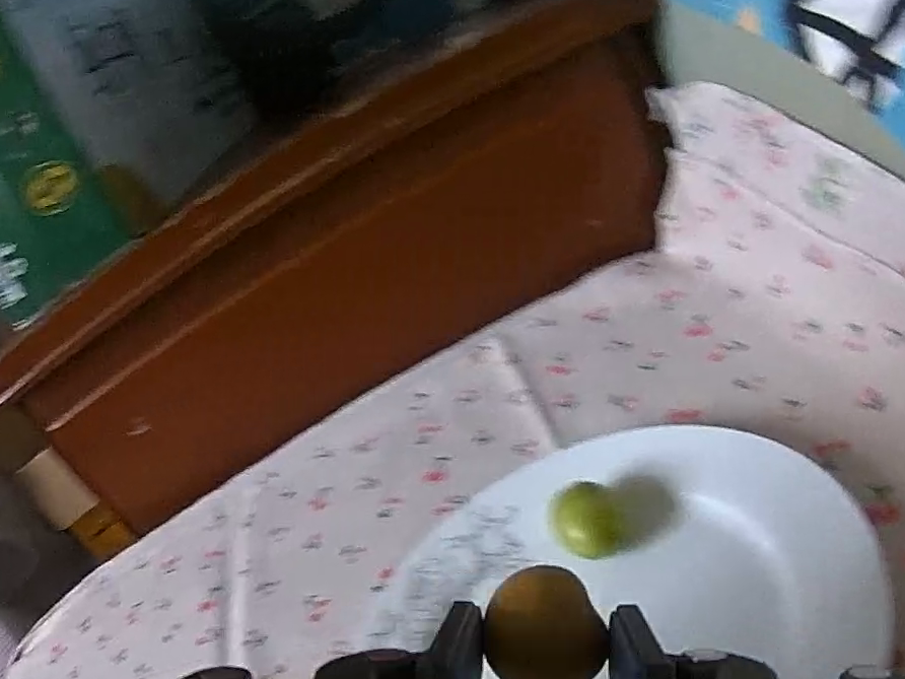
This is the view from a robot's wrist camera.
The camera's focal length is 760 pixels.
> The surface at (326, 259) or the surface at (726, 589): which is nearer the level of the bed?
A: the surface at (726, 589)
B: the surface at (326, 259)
A: the surface at (726, 589)
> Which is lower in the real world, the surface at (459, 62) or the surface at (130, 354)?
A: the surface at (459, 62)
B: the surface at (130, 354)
B: the surface at (130, 354)
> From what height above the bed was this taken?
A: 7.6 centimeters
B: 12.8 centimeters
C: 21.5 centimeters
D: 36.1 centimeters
C: 21.5 centimeters
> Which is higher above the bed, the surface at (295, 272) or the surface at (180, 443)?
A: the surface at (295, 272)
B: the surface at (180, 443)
A: the surface at (295, 272)
